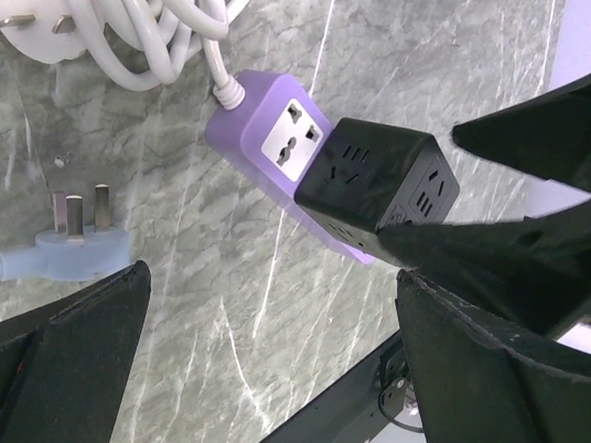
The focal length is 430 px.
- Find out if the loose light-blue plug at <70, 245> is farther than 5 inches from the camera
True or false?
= True.
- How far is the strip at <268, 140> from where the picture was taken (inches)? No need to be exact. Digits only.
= 9
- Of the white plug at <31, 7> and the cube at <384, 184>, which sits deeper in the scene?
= cube
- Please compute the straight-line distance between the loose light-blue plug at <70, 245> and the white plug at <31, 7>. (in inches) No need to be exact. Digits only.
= 3
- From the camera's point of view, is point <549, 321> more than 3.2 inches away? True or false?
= True.
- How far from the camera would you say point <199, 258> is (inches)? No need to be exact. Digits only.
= 10
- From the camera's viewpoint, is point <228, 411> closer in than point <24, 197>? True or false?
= False.
